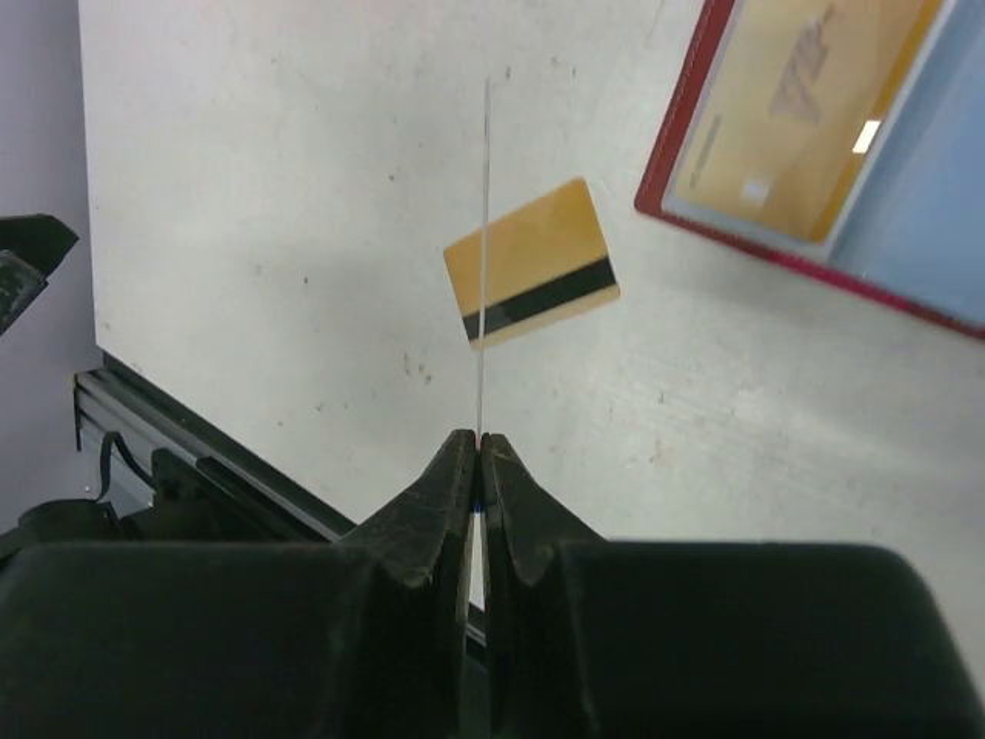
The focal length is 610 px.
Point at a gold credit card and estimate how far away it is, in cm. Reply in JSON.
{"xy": [808, 73], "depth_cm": 18.9}
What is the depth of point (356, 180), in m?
0.337
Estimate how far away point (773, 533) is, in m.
0.226
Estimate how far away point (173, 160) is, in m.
0.459
